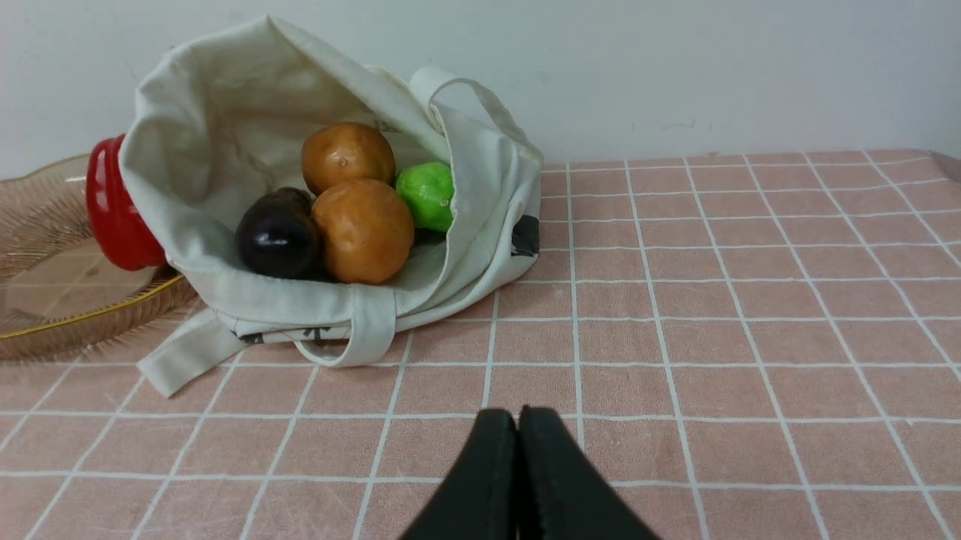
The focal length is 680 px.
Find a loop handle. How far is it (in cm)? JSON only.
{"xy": [353, 331], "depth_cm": 34.4}
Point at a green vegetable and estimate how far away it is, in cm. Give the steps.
Position in the image: (429, 196)
Opposite edges: (424, 163), (424, 229)
Span in pixels = 229 - 163 = 66 px
True span: about 4.2 cm
Distance = focal length * true span / span in pixels = 680 * 4.2 / 66 = 43.3 cm
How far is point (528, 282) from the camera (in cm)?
41.6
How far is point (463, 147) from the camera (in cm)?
37.3
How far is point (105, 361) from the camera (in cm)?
37.0
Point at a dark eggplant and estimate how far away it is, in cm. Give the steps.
Position in the image: (277, 235)
Opposite edges: (234, 239), (319, 232)
Span in pixels = sqrt((319 - 234)^2 + (239 - 232)^2) = 85 px
True span: about 4.3 cm
Distance = focal length * true span / span in pixels = 680 * 4.3 / 85 = 34.4 cm
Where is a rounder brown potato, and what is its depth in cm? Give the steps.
Position in the image: (347, 157)
Opposite edges: (301, 163), (391, 149)
Span in pixels = sqrt((391 - 301)^2 + (163 - 149)^2) = 91 px
True span: about 5.8 cm
Distance = focal length * true span / span in pixels = 680 * 5.8 / 91 = 43.3 cm
